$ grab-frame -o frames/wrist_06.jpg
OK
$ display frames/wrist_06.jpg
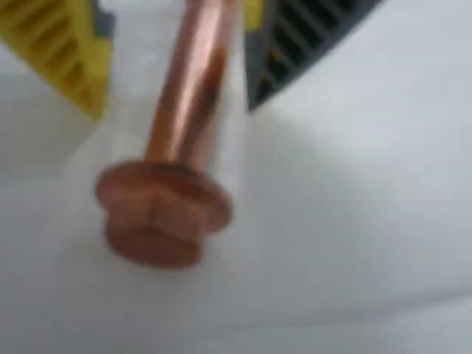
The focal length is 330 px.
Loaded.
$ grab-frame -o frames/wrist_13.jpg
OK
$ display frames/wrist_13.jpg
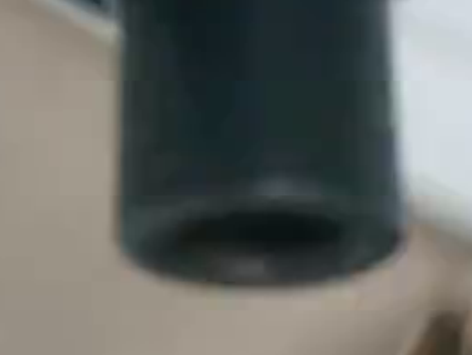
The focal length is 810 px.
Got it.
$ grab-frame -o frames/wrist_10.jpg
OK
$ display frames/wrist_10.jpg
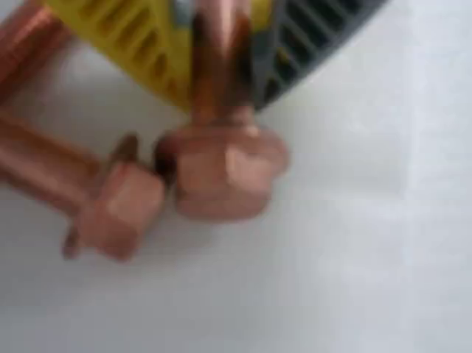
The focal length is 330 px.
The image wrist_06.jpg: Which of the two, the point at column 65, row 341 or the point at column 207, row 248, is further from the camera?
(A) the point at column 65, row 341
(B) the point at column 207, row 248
(A)
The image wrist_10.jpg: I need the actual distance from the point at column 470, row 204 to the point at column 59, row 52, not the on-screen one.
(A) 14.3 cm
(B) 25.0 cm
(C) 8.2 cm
(A)
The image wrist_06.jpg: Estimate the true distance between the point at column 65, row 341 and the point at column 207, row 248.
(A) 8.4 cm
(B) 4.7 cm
(A)
